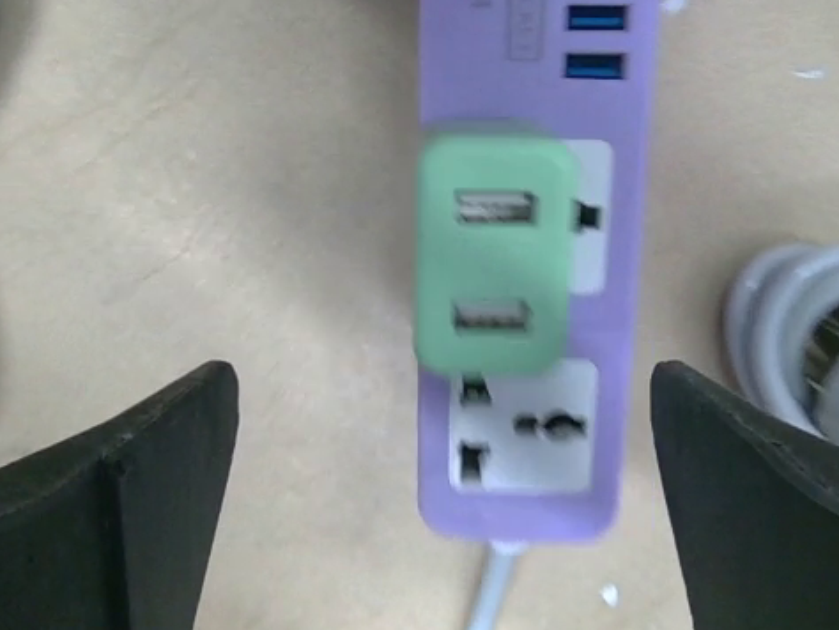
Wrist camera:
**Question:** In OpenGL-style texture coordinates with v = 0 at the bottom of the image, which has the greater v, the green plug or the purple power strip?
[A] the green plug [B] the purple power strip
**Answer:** [B]

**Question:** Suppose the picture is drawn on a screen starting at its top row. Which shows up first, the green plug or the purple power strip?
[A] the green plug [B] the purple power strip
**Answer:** [B]

